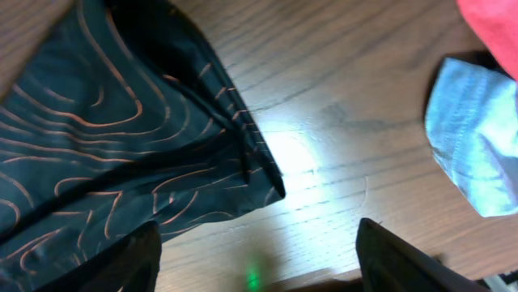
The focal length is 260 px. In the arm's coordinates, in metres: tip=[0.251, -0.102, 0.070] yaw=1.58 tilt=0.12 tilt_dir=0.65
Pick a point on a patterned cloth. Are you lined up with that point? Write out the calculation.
Patterned cloth: pixel (133, 148)
Going straight down, the gripper lands at: (247, 135)
Gap right in the picture ~ -0.071 m
Gap up in the picture ~ -0.007 m
Picture right, in the arm's axes = (cos(yaw), sin(yaw)) = (cos(1.58), sin(1.58)) = (-0.009, 1.000)
Picture up, in the arm's axes = (-sin(yaw), cos(yaw)) = (-1.000, -0.009)
Move = gap right * picture right + gap up * picture up = -0.071 * (-0.009, 1.000) + (-0.007) * (-1.000, -0.009) = (0.008, -0.071) m
Goal = tip + move = (0.251, -0.102) + (0.008, -0.071) = (0.259, -0.173) m
Length of the move = sqrt(0.008**2 + (-0.071)**2) = 0.071 m
Lined up (within 0.02 m)? 0.071 >= 0.02, so no
